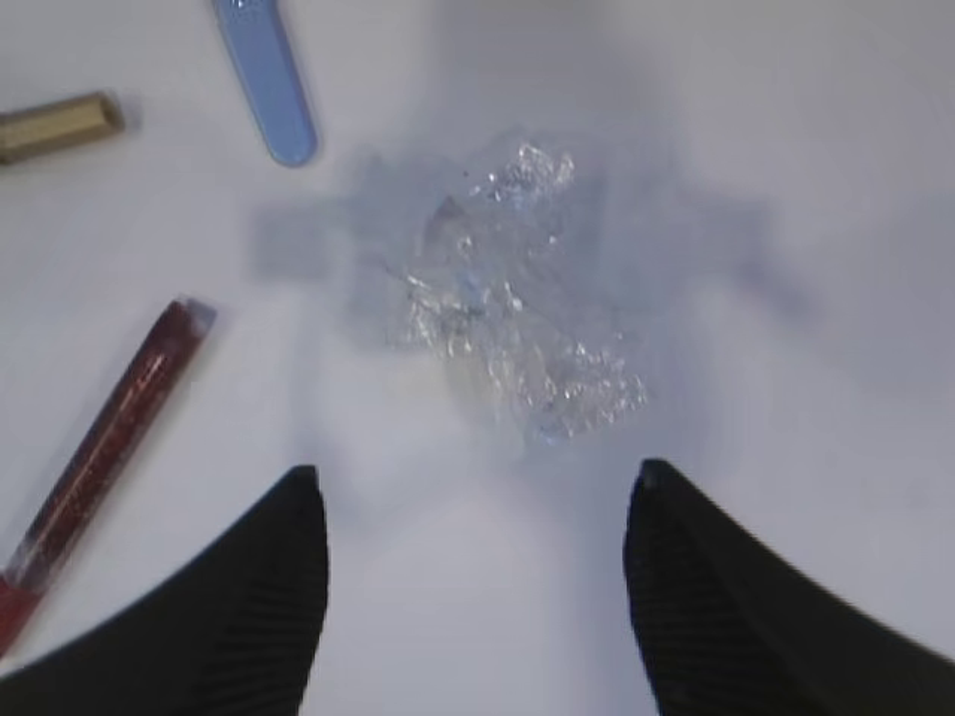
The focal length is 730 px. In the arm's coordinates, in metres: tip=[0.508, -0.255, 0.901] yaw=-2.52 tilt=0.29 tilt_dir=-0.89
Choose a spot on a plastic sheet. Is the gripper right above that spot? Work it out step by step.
Plastic sheet: at (502, 313)
Spot straight below the gripper: (472, 359)
Gap right in the image ≈ 0.009 m
Gap up in the image ≈ 0.014 m
Image right, in the arm's axes = (cos(yaw), sin(yaw)) = (cos(-2.52), sin(-2.52)) = (-0.813, -0.582)
Image up, in the arm's axes = (-sin(yaw), cos(yaw)) = (0.582, -0.813)
Move = gap right × image right + gap up × image up = 0.009 × (-0.813, -0.582) + 0.014 × (0.582, -0.813) = (0.001, -0.017) m
Target = tip + move = (0.508, -0.255) + (0.001, -0.017) = (0.509, -0.272) m
Distance to move = √(0.001² + (-0.017)²) = 0.017 m
Lined up (within 0.02 m)? 0.017 < 0.02, so yes
